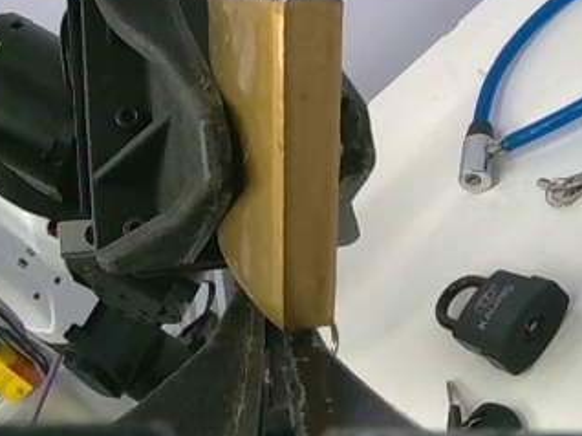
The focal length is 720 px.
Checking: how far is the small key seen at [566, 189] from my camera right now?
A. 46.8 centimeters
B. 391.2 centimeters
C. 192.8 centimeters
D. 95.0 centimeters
A.
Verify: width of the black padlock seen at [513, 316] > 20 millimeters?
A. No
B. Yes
B.
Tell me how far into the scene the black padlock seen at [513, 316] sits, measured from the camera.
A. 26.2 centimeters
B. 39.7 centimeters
B.
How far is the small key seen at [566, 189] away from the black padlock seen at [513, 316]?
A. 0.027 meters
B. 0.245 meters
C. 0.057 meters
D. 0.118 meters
D.
